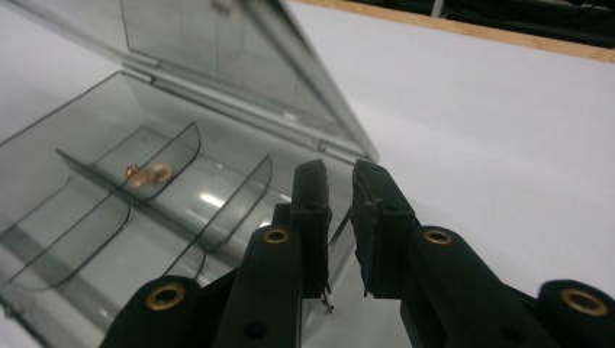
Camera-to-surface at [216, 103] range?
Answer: Approx. 18.2 cm.
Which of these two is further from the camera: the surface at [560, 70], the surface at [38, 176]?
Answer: The surface at [560, 70].
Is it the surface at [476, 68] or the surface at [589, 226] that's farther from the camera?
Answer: The surface at [476, 68].
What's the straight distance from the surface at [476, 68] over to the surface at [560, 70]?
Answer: Approx. 6.8 cm.
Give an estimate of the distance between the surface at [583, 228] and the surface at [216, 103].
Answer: Approx. 21.8 cm.
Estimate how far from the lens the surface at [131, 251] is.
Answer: Approx. 17.2 cm.
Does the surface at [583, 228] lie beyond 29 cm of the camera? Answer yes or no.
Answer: No.
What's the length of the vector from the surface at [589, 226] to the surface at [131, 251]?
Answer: Approx. 25.4 cm.
